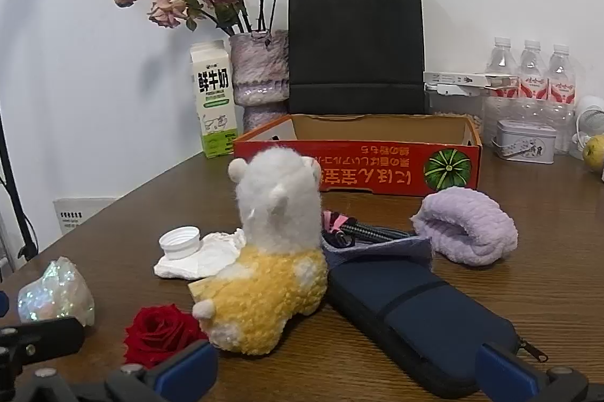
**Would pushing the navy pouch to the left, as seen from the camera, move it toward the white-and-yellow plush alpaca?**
yes

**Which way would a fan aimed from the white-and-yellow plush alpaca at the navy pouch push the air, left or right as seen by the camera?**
right

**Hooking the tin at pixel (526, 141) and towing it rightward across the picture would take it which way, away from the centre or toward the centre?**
away from the centre

